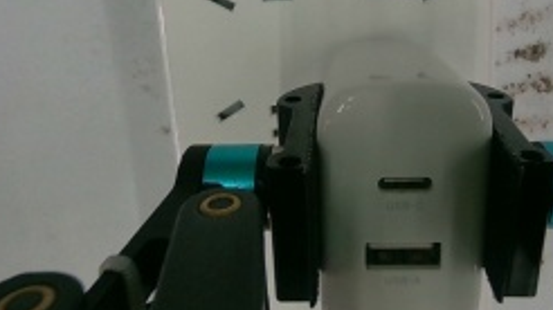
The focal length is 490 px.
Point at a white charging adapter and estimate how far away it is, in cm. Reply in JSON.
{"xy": [403, 124], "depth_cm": 8.0}
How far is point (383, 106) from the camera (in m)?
0.080
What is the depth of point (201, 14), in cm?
12.3
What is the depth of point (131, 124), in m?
0.157
